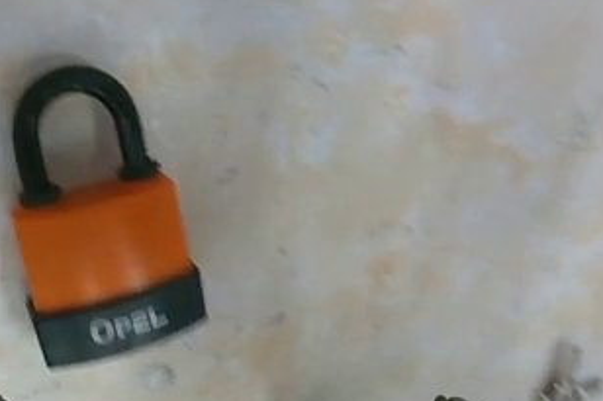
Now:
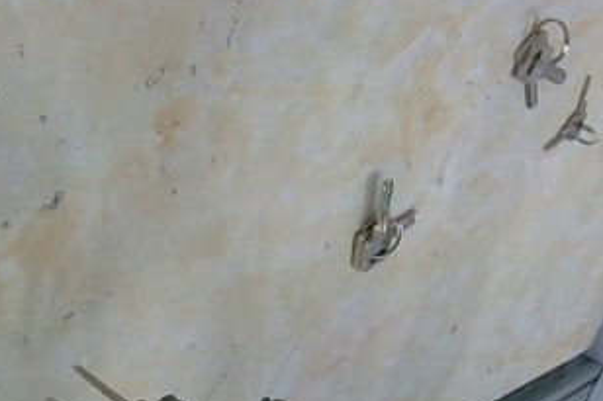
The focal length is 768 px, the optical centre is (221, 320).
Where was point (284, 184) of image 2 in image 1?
[475, 336]
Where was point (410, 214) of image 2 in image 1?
[597, 383]
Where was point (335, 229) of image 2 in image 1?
[519, 383]
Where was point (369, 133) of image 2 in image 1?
[561, 303]
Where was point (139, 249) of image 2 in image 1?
[340, 369]
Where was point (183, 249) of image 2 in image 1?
[376, 376]
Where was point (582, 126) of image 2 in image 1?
out of view
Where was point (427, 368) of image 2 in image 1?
out of view
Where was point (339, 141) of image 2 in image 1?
[532, 306]
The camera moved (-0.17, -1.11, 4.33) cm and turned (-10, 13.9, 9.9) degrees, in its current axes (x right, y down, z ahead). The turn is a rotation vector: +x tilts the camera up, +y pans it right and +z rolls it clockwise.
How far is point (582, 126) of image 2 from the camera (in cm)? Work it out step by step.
Match in image 1: out of view, so can't triangulate
Estimated depth ≈ 40.7 cm
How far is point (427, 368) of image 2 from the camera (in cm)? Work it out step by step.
Match in image 1: out of view, so can't triangulate
Estimated depth ≈ 43.1 cm
